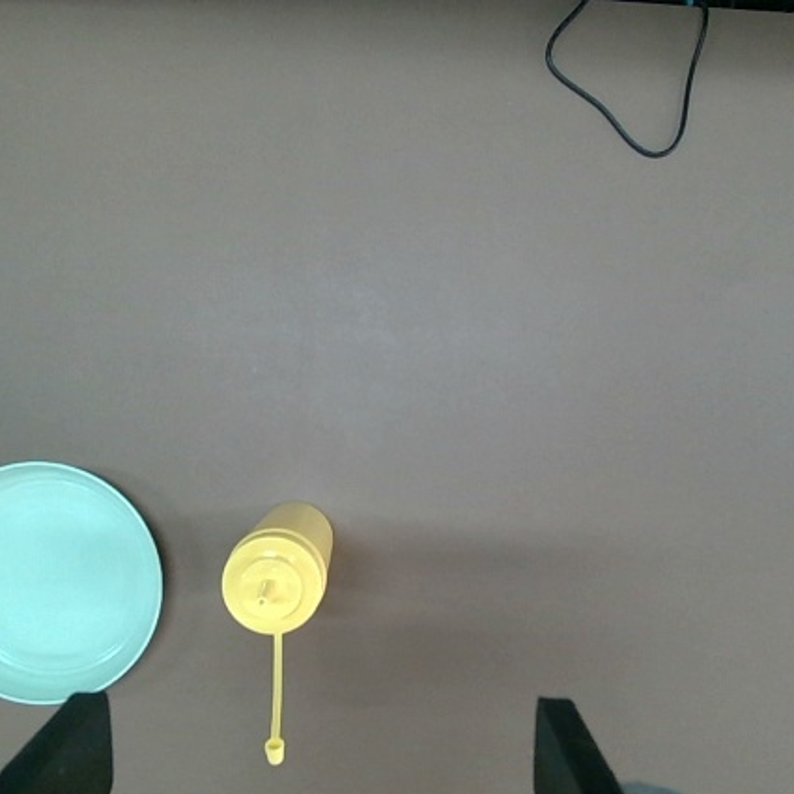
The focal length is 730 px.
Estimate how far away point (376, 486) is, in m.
0.601
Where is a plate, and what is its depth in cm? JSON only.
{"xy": [40, 568], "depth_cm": 59.6}
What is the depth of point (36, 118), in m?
0.587
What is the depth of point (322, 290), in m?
0.594
